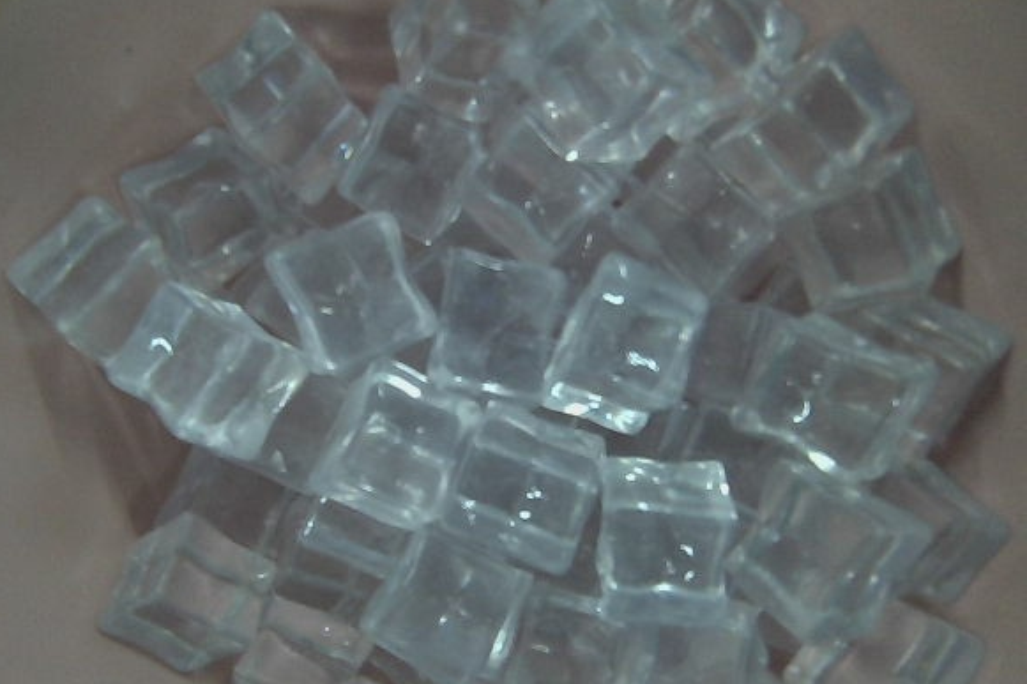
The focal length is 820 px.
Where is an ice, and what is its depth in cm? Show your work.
Position in the image: (281, 103)
Edges: (234, 52), (343, 167)
Size in the image = √((343 − 234)² + (167 − 52)²) = 158 px
True size ≈ 2.7 cm
Depth = focal length × true size ÷ size in the image = 820 × 2.7 ÷ 158 = 14.0 cm
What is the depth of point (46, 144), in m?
0.130
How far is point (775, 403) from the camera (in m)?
0.147
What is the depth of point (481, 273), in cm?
14.6
